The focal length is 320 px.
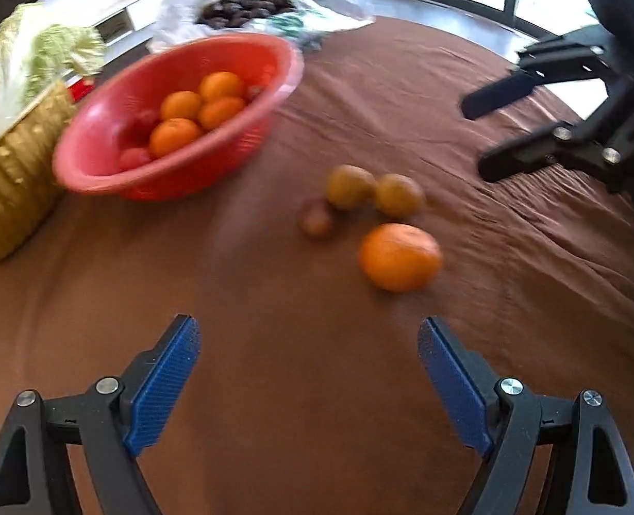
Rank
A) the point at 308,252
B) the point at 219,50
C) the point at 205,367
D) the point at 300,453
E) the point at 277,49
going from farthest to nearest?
the point at 219,50 > the point at 277,49 > the point at 308,252 > the point at 205,367 > the point at 300,453

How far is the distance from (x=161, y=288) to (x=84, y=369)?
7.5cm

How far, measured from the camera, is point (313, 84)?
266 millimetres

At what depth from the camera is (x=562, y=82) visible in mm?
130

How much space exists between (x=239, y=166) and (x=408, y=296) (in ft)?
0.476

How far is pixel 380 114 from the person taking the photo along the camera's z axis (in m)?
0.234

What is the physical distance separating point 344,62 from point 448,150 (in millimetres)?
162

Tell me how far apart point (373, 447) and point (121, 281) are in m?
0.173

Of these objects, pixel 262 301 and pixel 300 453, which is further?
pixel 262 301

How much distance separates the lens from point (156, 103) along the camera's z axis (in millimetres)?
251

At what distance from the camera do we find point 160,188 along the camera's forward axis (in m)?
0.177

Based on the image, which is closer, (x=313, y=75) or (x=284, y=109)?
(x=284, y=109)

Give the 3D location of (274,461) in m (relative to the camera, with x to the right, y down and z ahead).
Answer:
(-0.018, 0.093, 0.123)

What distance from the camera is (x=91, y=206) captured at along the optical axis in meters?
0.215

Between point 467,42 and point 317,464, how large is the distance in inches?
17.98

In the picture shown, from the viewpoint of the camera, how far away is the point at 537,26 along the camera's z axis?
126.1 centimetres

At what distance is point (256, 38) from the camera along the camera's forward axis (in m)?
0.218

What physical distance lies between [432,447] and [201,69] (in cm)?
33.4

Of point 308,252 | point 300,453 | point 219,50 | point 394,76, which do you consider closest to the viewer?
point 300,453

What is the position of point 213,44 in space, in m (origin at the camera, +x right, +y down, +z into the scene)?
(-0.095, -0.194, 0.233)

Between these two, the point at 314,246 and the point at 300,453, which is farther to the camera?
the point at 314,246

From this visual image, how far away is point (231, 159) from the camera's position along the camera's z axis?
0.191 meters

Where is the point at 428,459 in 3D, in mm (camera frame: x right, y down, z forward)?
(50, 91, 116)
